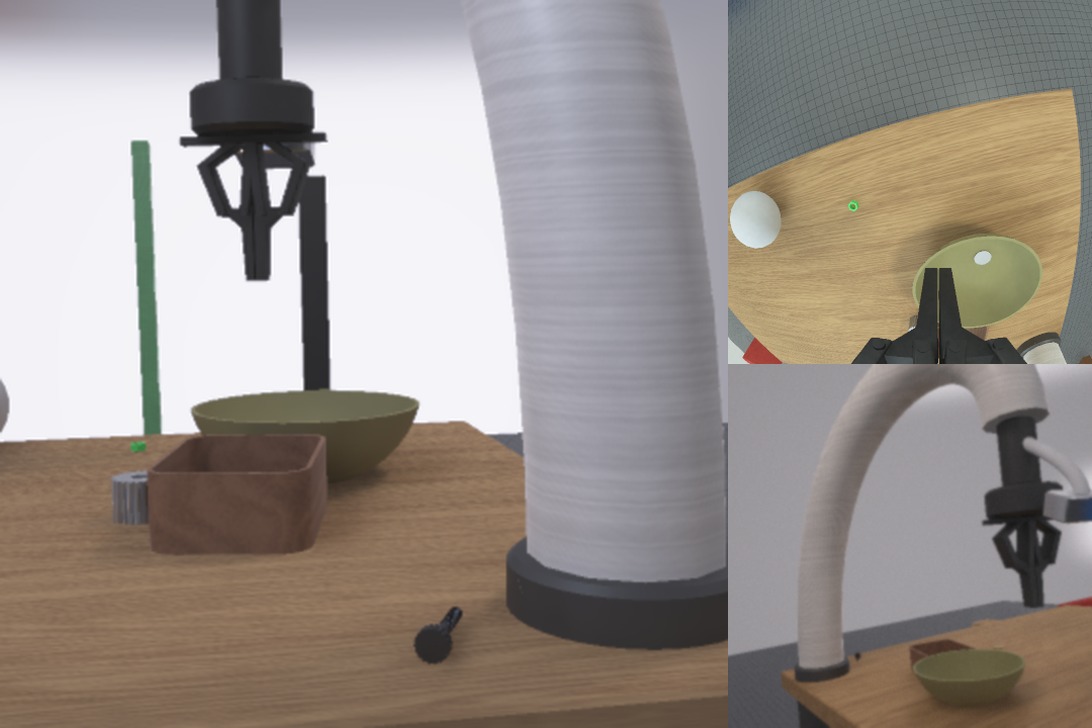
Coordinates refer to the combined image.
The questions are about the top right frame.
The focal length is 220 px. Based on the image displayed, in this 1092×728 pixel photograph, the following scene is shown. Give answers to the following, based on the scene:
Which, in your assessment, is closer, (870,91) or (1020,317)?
(1020,317)

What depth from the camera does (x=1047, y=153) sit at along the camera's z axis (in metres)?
0.19

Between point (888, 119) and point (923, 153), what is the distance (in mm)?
794

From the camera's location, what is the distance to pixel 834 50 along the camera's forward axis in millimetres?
871

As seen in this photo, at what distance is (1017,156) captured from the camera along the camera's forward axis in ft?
0.63

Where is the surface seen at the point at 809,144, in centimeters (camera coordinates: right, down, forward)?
(-51.5, -19.0, 102.4)

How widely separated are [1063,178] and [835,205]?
249 millimetres

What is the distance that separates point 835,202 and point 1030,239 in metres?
0.22

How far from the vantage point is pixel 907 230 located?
0.23m

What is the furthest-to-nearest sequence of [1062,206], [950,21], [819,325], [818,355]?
[950,21]
[818,355]
[819,325]
[1062,206]

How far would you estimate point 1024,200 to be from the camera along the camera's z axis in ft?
0.67

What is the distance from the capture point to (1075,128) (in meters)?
0.17

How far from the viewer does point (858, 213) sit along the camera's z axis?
0.23 m

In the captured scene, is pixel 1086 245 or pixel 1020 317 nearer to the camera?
pixel 1020 317

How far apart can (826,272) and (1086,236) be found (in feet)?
4.68

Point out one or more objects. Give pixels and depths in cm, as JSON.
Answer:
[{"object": "ball", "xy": [755, 219], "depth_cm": 18.9}, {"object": "coin", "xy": [982, 257], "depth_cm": 22.4}, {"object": "bowl", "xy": [988, 281], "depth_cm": 23.6}, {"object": "nut", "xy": [852, 207], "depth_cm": 22.5}]

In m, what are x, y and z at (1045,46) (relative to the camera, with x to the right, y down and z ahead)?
(0.618, -0.650, 0.742)

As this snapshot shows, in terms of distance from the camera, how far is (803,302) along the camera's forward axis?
0.978 ft
